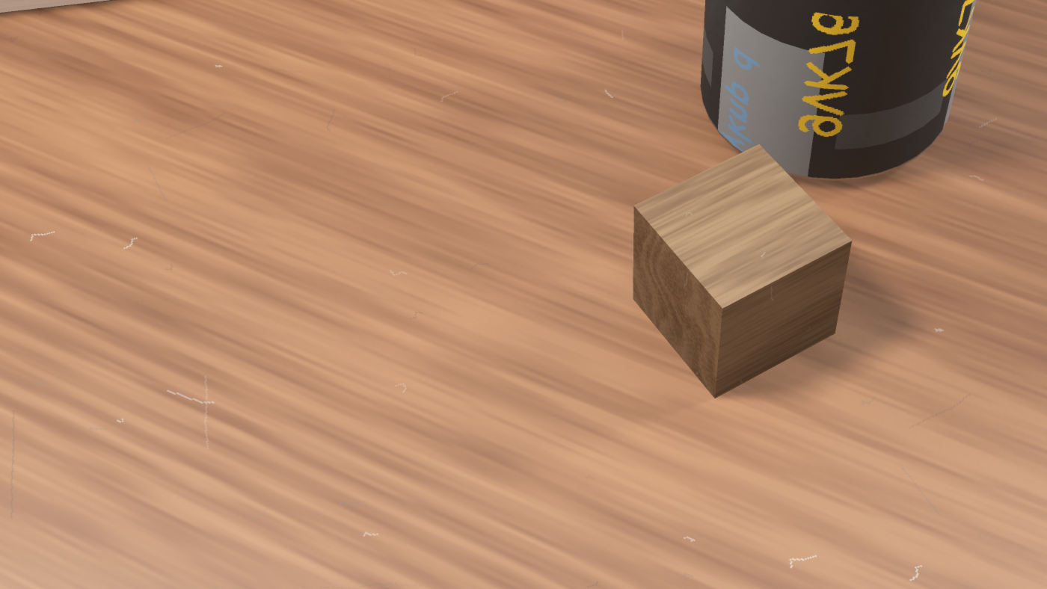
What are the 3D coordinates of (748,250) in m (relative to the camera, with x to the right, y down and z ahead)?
(0.056, -0.011, 0.390)

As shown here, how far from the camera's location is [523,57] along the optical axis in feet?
1.611

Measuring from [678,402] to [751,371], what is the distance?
0.82 inches

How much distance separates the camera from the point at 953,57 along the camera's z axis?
1.407 ft

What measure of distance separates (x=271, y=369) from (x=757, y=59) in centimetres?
15.5

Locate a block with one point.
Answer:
[738, 269]

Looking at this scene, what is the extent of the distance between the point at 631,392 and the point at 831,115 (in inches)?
3.71

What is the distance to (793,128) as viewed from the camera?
436mm

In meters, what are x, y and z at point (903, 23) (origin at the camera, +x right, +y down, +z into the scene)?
(0.097, -0.069, 0.403)

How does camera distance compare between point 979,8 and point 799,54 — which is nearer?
point 799,54

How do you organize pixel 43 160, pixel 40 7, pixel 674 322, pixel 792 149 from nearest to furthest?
1. pixel 674 322
2. pixel 792 149
3. pixel 43 160
4. pixel 40 7

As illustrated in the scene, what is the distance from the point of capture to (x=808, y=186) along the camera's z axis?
45.3cm

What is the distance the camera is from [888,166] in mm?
448

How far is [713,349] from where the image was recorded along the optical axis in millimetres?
396

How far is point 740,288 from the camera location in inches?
15.05

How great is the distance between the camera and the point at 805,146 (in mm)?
440

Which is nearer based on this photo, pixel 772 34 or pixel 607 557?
pixel 607 557
